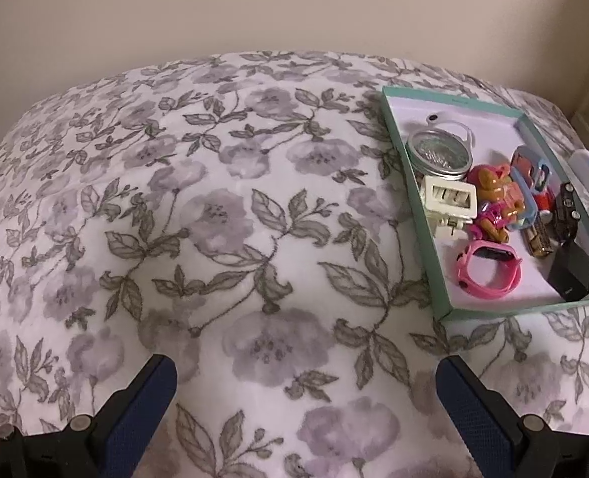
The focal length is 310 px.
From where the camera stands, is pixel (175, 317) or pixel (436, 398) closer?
Pixel (436, 398).
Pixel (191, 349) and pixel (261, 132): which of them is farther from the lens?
Pixel (261, 132) is further.
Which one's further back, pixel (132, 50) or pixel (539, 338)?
My answer is pixel (132, 50).
